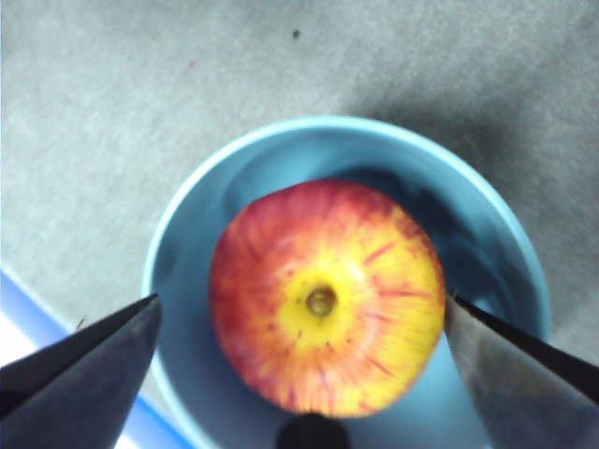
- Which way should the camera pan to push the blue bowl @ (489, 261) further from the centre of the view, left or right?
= left
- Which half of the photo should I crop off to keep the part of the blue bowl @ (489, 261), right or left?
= left
